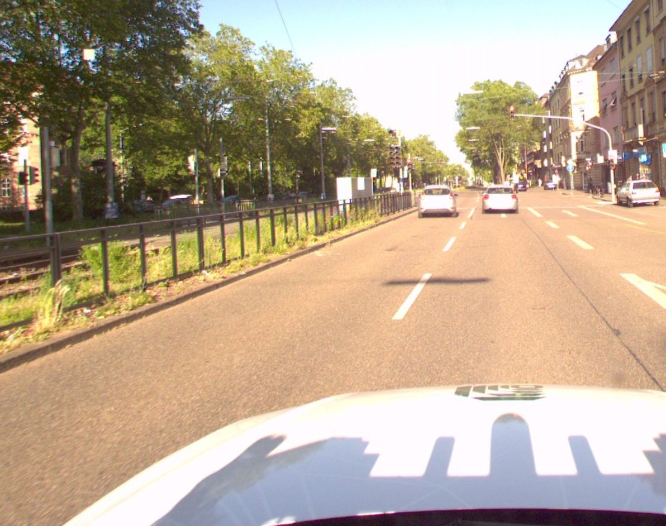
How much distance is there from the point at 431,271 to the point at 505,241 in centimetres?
451

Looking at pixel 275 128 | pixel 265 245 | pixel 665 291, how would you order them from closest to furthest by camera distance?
pixel 665 291
pixel 265 245
pixel 275 128

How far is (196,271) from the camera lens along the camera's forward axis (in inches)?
377

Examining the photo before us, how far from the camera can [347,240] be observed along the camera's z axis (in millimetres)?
15285

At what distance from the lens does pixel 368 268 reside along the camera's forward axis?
10126mm

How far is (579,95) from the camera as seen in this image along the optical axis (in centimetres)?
6241

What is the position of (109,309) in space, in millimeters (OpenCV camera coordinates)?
(-2391, 457, 7333)

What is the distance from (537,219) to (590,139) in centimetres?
4944

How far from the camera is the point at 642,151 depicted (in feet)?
116

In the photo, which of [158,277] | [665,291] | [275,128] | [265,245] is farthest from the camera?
[275,128]

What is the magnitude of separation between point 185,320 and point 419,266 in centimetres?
434

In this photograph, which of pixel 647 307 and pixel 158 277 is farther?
pixel 158 277

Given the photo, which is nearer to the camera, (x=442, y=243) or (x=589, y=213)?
(x=442, y=243)

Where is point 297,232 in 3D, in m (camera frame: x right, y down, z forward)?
(-0.72, -0.73, 13.60)

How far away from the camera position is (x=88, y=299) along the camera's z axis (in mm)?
7841

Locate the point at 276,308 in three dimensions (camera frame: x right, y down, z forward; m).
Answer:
(-0.61, 0.54, 7.47)

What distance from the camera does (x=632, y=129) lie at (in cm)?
3540

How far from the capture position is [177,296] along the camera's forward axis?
824 centimetres

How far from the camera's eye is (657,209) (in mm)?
22899

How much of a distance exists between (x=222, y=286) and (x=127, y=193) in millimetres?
31803

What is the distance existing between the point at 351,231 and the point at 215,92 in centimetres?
4090

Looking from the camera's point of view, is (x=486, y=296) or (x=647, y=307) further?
(x=486, y=296)

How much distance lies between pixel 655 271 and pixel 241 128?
58429 mm
